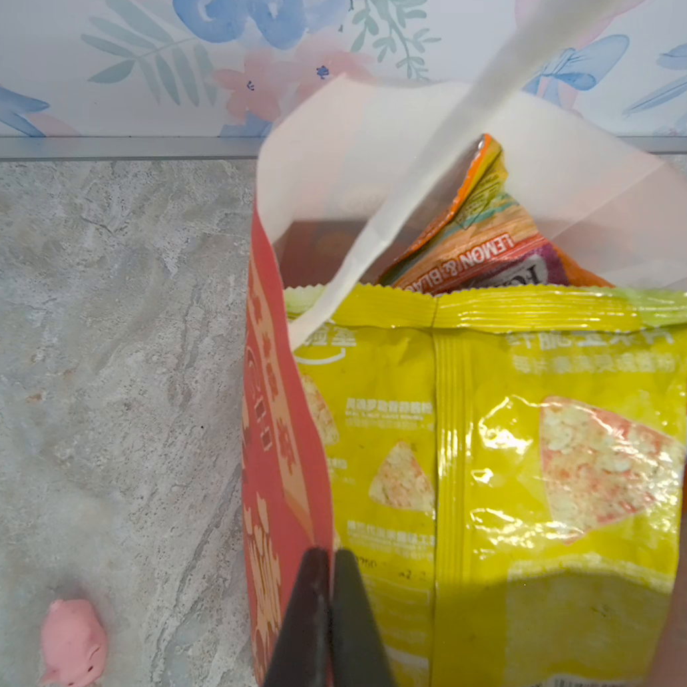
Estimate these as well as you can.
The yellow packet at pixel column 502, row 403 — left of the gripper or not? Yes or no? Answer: no
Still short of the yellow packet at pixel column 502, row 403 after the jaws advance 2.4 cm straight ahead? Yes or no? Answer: yes
